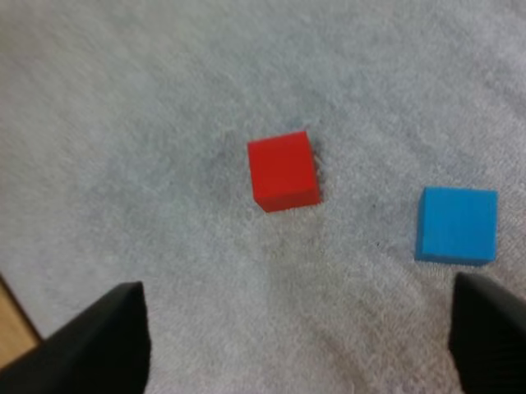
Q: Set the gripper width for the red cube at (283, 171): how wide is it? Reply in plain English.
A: Best guess: 39 mm.
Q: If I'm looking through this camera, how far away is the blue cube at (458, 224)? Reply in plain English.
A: Approximately 269 mm.
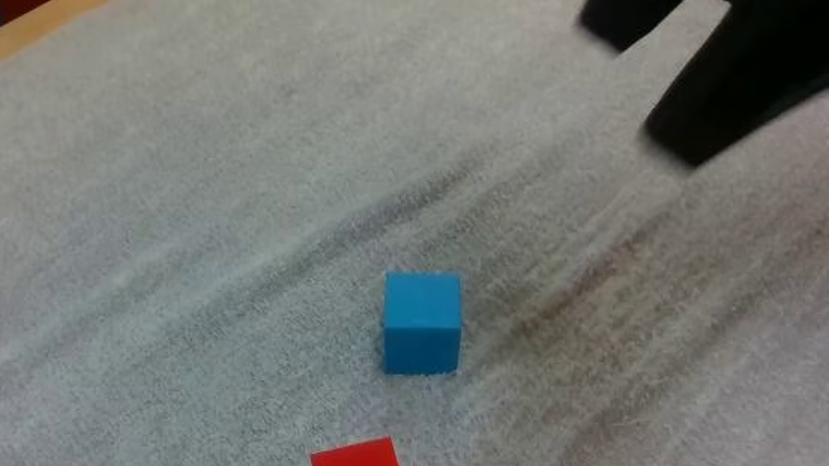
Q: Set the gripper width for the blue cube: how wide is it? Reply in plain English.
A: Best guess: 38 mm.
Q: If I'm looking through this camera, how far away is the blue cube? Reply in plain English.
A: Approximately 447 mm.
